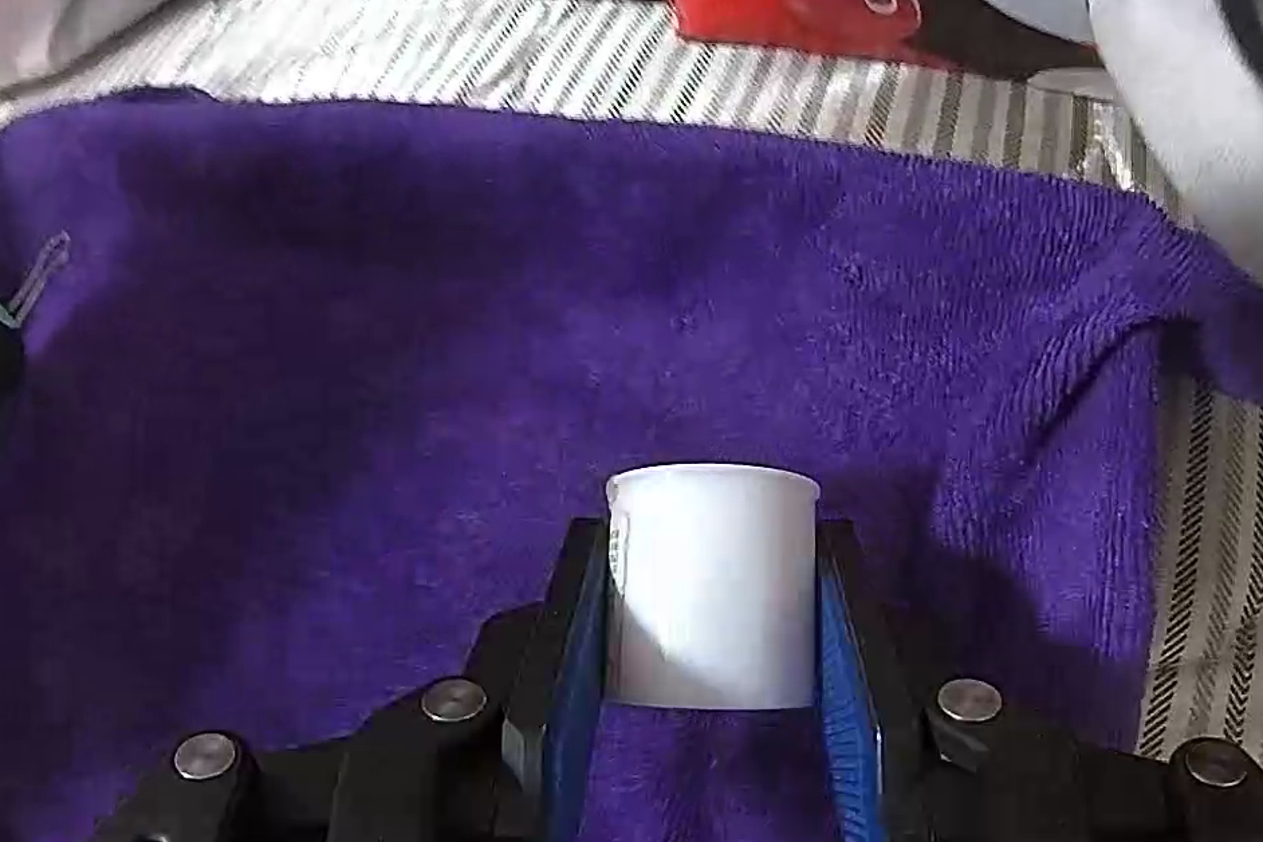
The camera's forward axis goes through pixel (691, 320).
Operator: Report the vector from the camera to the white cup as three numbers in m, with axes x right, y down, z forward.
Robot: (0.000, 0.025, 0.097)
